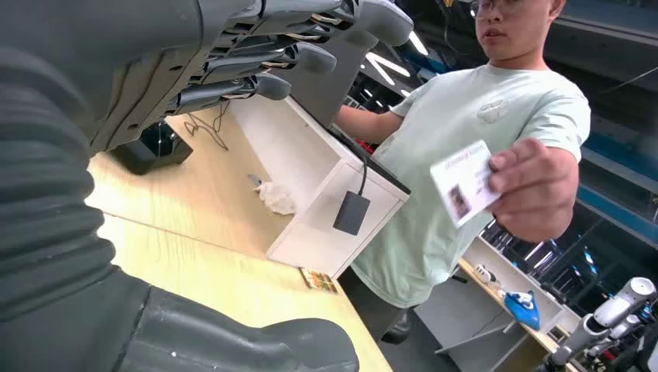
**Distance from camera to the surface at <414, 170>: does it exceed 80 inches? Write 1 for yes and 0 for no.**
0

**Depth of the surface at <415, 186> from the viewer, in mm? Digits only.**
833

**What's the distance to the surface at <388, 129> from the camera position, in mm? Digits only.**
1018

